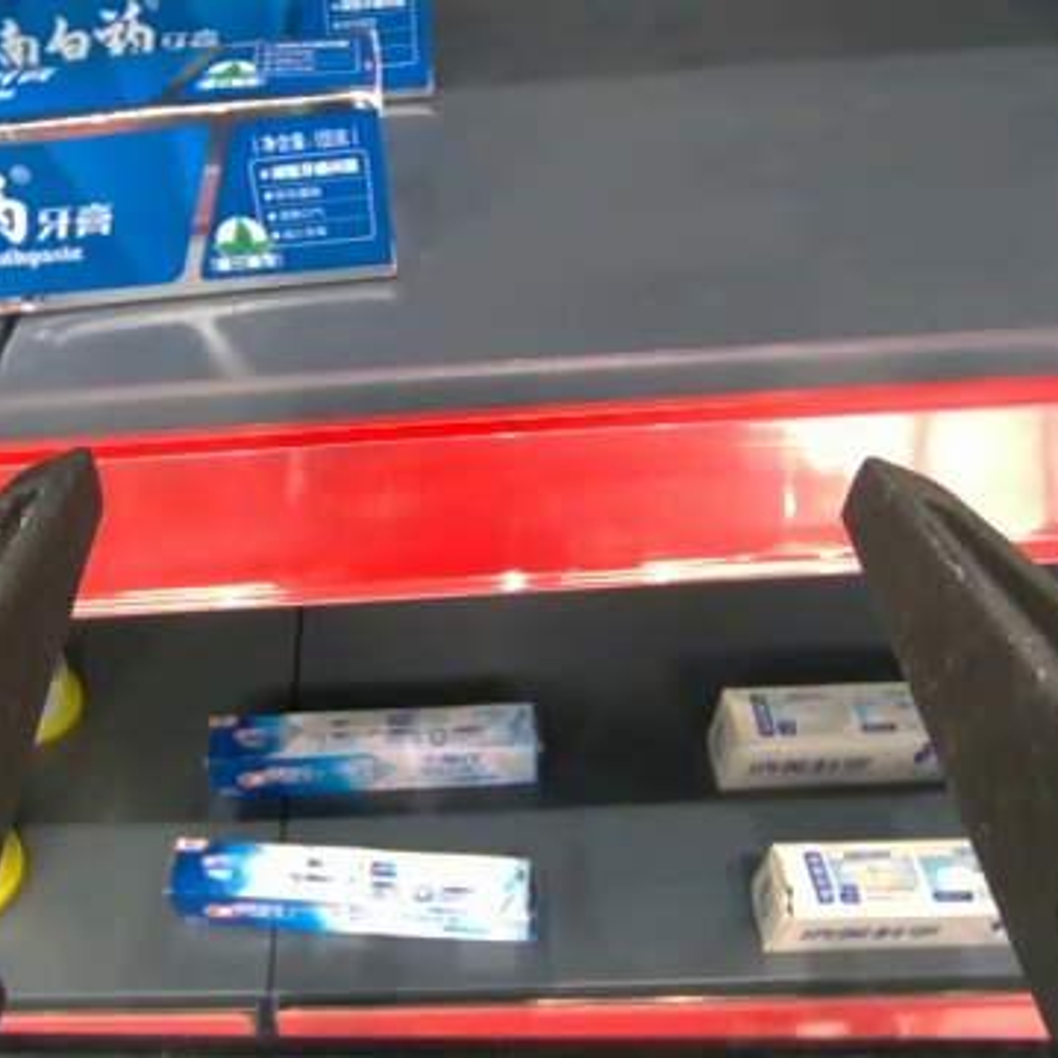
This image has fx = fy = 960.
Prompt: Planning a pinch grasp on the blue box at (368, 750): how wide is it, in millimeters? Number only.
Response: 48

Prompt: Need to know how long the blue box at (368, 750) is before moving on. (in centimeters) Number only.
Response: 20.8

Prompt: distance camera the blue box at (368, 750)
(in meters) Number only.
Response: 0.602

